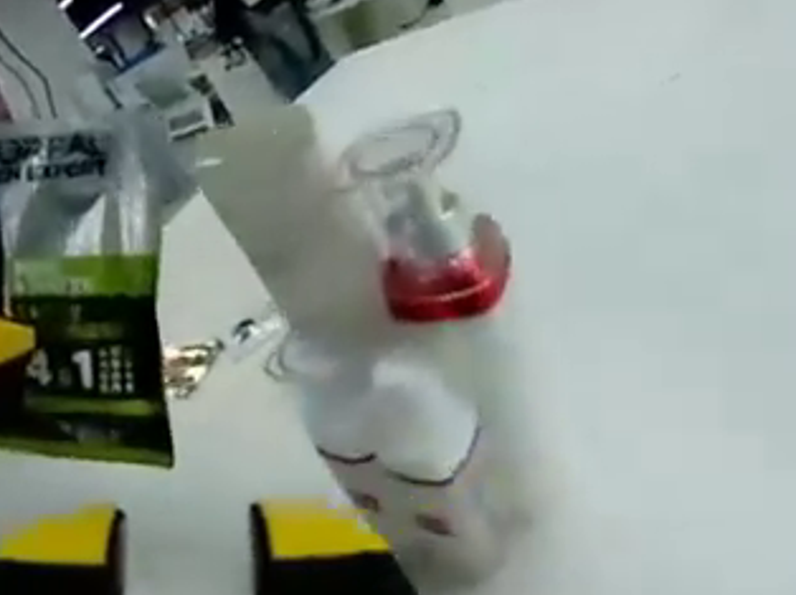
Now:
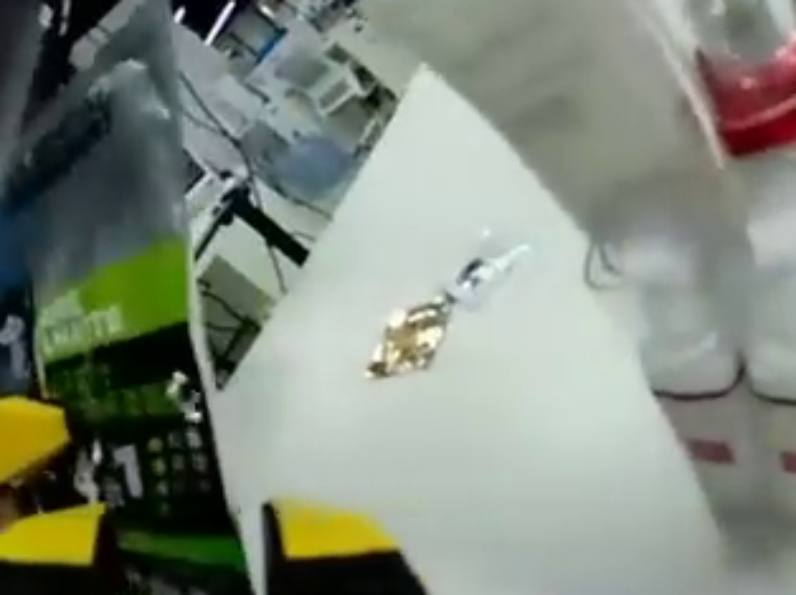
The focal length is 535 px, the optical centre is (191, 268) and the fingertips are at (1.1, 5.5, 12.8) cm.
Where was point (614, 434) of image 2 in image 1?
[314, 474]
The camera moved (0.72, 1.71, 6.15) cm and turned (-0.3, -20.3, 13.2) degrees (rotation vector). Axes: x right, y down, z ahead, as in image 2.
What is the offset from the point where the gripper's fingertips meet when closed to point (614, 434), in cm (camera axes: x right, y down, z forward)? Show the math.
Same point in image 1: (314, 474)
Lens distortion: too large to triangulate
Depth by eye ~ 15.6 cm
Right of the camera ~ 17.0 cm
Down from the camera ~ 6.7 cm
From the fingertips = (right, down, depth) - fingertips = (17.0, 6.7, 15.6) - (1.1, 5.5, 12.8) = (15.9, 1.2, 2.8) cm
Would the fingertips close on that exact spot? no
